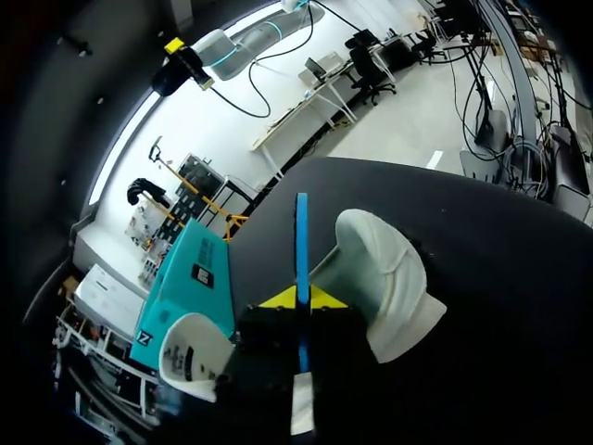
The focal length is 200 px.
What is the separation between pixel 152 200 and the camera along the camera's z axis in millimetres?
2014

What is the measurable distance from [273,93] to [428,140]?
2.393 meters

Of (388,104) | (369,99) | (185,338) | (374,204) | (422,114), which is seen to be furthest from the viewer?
(369,99)

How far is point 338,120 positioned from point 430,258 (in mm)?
3428

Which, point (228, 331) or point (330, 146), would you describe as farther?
point (330, 146)

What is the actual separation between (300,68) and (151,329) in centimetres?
360.7

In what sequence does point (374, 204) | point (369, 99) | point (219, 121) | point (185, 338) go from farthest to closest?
point (369, 99) → point (219, 121) → point (374, 204) → point (185, 338)

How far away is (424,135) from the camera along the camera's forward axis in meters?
1.374

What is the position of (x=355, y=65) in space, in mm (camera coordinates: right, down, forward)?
(809, -2257, 2145)

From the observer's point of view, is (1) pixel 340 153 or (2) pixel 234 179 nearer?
(1) pixel 340 153

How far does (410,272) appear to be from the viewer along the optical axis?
0.104 metres

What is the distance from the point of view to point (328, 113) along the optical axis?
3.006m

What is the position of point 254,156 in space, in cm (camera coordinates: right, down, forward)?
(-71.3, -96.2, 286.4)

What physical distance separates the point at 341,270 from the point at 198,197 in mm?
2704

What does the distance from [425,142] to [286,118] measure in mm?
1775

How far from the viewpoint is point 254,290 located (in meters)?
0.351

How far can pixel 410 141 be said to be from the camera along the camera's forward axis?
1485mm

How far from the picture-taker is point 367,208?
0.915ft

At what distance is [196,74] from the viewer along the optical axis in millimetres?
260

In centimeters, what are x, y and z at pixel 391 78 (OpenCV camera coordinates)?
(159.9, -246.0, 250.2)

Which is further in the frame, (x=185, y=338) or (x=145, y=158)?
(x=145, y=158)

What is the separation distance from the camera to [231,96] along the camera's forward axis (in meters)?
2.414

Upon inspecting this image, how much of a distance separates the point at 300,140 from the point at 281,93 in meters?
0.873
